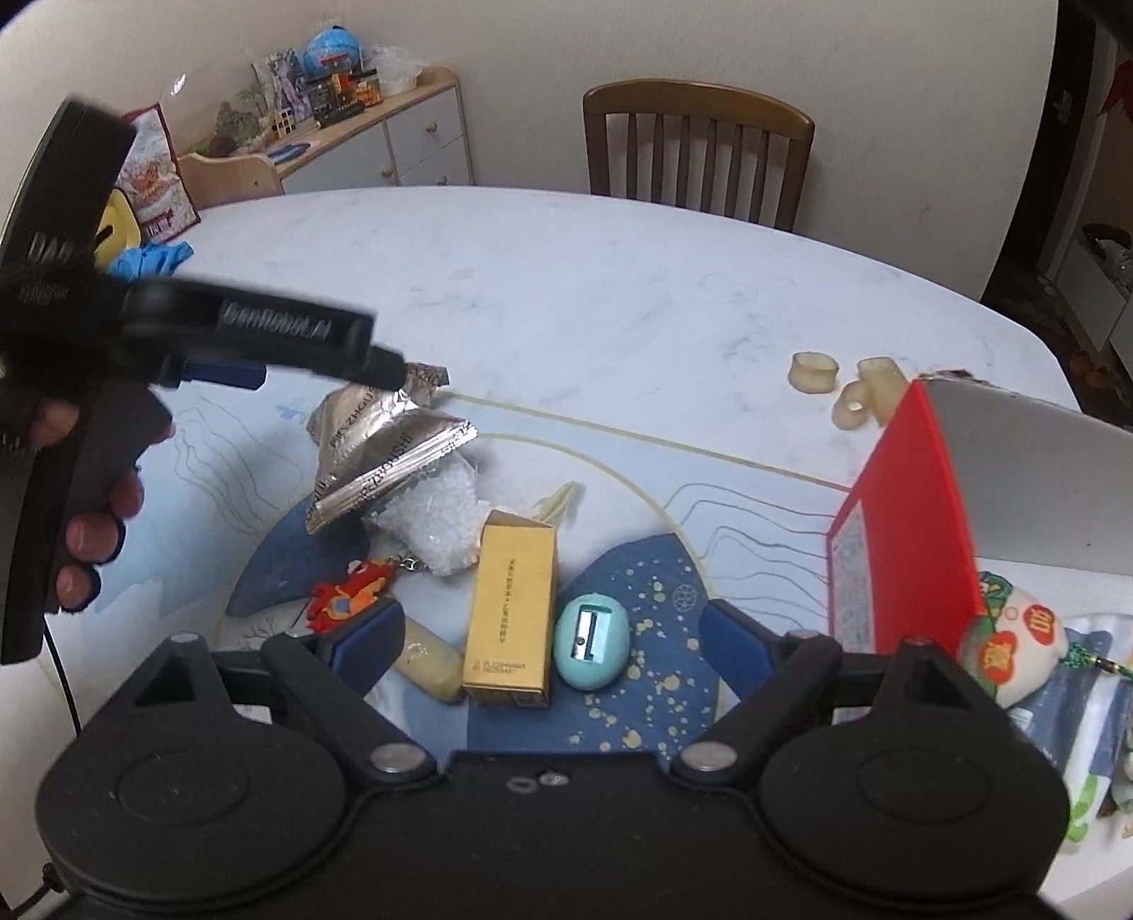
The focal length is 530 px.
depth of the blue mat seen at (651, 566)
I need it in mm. 242 mm
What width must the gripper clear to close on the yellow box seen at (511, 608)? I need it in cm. 3.2 cm
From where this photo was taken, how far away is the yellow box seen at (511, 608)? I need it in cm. 20.0 cm
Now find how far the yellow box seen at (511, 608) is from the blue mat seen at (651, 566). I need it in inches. 3.0 in
